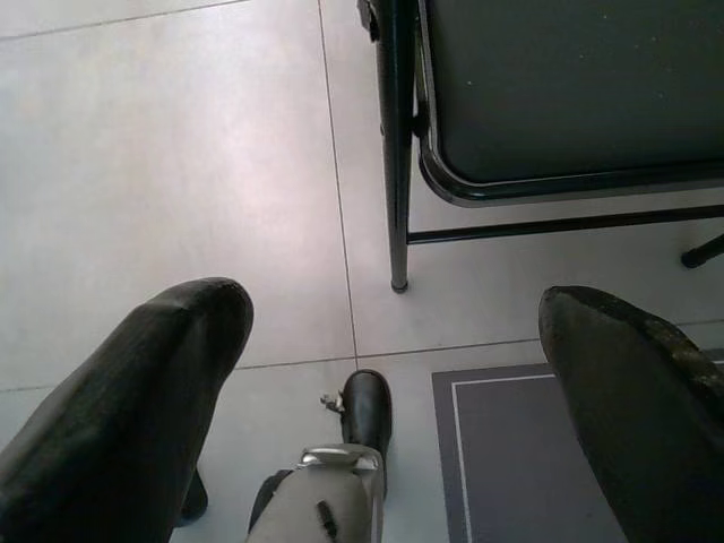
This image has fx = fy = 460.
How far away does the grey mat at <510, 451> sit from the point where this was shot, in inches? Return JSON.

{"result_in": 25.1}

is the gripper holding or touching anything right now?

No, the jaws are open with nothing between them.

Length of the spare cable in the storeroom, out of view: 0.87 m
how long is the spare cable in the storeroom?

The spare cable is 0.87 m long.

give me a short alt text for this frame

Wrist camera view looking down past two dark gripper fingers at a pale tiled floor, with furniture and a shoe in view.

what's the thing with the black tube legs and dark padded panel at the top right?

It looks like a black metal-framed folding chair with a dark seat.

